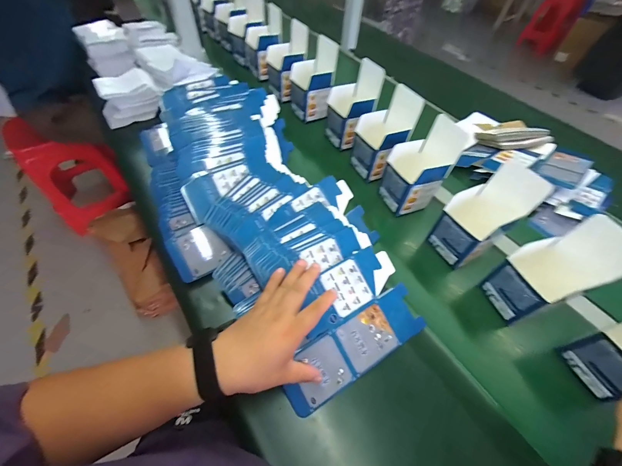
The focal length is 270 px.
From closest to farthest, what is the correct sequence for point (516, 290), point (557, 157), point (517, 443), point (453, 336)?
1. point (517, 443)
2. point (516, 290)
3. point (453, 336)
4. point (557, 157)

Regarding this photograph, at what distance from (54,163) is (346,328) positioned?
4.964 feet

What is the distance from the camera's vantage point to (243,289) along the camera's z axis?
421 millimetres

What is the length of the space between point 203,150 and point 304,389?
438 mm

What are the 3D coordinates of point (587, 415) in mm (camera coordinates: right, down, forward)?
(399, 263, 389)

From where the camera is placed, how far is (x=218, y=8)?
3.286 feet

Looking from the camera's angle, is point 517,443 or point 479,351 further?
point 479,351

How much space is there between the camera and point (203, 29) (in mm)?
1138

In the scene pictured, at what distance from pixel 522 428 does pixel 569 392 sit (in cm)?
9.3

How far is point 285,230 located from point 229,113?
31.1 cm

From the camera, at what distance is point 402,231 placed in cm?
62.6

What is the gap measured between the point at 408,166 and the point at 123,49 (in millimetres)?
955

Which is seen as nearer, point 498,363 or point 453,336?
point 498,363

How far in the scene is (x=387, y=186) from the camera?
574 millimetres

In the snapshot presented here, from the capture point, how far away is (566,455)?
388 mm

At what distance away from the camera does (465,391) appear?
399mm

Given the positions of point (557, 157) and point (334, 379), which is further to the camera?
point (557, 157)

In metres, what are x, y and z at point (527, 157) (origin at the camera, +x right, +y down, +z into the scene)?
(0.518, -0.182, 0.646)

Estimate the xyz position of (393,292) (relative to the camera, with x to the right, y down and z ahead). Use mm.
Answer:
(135, 98, 439)

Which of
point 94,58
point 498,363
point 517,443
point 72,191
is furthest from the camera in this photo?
point 72,191

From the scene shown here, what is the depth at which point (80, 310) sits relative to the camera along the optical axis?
3.966 feet

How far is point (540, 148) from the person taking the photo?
2.205ft

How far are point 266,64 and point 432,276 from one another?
75.9 centimetres
